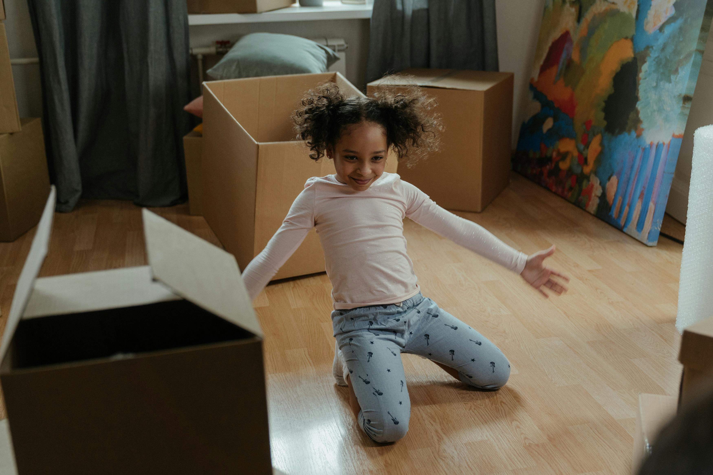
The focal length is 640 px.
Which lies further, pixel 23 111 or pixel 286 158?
pixel 23 111

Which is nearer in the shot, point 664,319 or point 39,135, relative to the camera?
point 664,319

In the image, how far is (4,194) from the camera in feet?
7.01

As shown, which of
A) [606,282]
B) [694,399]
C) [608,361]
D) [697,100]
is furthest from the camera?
[697,100]

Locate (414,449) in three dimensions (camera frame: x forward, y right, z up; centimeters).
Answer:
(124, 11, -41)

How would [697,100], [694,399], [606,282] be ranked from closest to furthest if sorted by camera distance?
1. [694,399]
2. [606,282]
3. [697,100]

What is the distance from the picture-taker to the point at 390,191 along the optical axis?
4.59ft

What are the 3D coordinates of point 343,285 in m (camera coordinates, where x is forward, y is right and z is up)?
(1.36, -0.03, -0.10)

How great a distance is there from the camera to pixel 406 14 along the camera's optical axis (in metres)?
2.67

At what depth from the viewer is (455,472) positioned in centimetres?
118

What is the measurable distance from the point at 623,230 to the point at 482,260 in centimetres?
58

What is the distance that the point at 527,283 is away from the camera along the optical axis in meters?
1.43

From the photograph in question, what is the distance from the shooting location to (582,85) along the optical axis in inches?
98.0

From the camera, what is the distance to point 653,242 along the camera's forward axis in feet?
7.00

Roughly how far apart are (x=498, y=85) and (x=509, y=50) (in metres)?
0.55

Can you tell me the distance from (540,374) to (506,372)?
4.8 inches

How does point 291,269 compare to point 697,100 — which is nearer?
point 291,269

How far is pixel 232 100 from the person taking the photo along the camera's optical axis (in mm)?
2211

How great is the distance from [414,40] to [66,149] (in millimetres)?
1475

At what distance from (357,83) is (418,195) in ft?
5.23

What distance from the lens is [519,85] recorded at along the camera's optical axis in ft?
9.73

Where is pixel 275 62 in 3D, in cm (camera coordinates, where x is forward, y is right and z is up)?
(231, -29, 63)

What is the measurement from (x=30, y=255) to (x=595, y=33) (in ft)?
7.91
